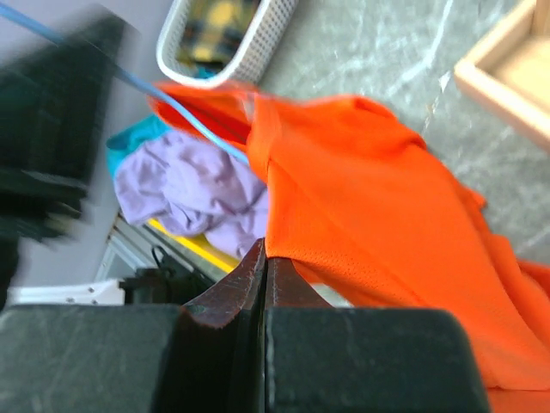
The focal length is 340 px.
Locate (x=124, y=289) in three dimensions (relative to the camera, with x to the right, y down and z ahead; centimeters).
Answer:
(-22.8, 12.3, 48.7)

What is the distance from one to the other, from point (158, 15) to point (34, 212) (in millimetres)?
666

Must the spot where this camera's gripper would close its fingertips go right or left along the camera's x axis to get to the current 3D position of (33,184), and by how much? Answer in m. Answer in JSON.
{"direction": "left", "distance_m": 0.102}

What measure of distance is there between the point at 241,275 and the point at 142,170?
56.8 cm

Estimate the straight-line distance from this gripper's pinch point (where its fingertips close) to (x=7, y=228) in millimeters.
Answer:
109

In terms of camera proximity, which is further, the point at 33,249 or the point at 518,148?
the point at 33,249

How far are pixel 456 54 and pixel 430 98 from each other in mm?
65

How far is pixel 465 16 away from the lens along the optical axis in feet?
1.461

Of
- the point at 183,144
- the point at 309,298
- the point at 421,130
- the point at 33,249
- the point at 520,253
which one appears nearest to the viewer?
the point at 309,298

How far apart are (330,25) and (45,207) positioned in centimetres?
53.8

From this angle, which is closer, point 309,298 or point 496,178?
point 309,298

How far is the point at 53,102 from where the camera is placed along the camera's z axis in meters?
0.149

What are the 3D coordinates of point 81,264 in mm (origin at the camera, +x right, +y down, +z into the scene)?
(-458, 136, 765)

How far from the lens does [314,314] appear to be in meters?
0.033

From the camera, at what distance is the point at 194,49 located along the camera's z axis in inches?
24.49

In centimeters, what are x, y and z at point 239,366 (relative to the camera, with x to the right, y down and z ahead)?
(-0.7, 2.7, 5.7)

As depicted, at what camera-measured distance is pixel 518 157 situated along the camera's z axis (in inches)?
15.26

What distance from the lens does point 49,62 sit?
0.145m

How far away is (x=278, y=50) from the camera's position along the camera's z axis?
60.9 cm

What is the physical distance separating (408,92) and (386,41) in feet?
0.308

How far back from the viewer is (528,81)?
1.280ft

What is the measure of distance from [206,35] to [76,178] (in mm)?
538

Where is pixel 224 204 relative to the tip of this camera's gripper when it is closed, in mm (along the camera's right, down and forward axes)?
(-85, -19, 388)

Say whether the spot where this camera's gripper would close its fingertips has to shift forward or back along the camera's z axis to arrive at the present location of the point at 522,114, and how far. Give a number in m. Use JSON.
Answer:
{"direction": "forward", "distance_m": 0.198}

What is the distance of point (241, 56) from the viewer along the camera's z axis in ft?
1.763

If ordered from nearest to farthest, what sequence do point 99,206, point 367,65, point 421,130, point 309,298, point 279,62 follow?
point 309,298, point 421,130, point 367,65, point 279,62, point 99,206
